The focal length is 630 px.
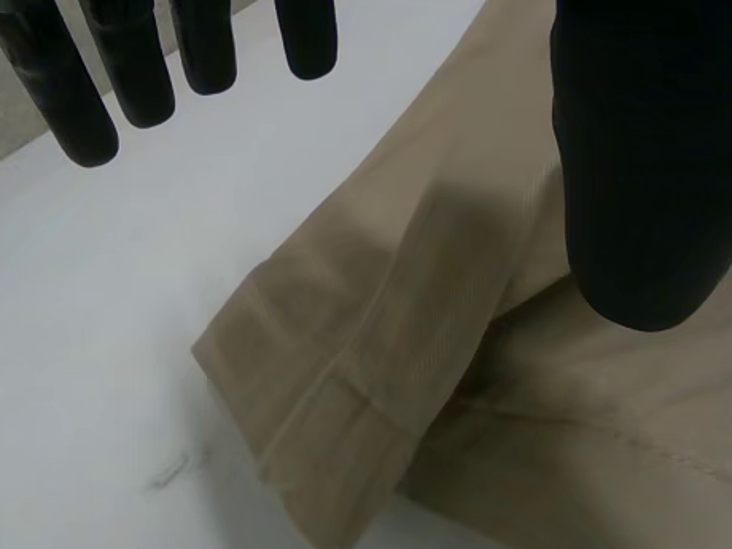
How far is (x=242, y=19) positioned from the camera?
2.196ft

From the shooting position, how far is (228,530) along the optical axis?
207 millimetres

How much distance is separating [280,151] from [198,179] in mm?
66

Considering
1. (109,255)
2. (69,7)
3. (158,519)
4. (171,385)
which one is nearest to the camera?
(158,519)

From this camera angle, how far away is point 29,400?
0.982ft

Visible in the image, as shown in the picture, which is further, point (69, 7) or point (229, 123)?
point (69, 7)

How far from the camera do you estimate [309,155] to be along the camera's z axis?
0.40 meters

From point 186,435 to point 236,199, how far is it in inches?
7.21

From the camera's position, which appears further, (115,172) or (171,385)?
(115,172)

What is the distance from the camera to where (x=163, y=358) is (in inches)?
11.16

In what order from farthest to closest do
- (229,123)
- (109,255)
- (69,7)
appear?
1. (69,7)
2. (229,123)
3. (109,255)

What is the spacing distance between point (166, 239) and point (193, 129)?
0.16 metres

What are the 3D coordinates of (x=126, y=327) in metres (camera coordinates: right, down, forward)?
(-0.124, 0.027, 0.316)

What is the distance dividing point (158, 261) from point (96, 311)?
1.79 inches

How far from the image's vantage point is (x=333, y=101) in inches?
17.78

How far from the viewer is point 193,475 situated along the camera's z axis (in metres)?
0.23

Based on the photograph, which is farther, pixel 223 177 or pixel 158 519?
pixel 223 177

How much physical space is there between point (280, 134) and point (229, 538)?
30.0 centimetres

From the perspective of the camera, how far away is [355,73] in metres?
0.47

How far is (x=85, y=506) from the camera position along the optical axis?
0.765ft

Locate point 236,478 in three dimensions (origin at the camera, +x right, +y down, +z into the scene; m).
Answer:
(-0.046, 0.072, 0.220)

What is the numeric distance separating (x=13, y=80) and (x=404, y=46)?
0.43 meters

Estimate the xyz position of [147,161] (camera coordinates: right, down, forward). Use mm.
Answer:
(-178, -92, 492)
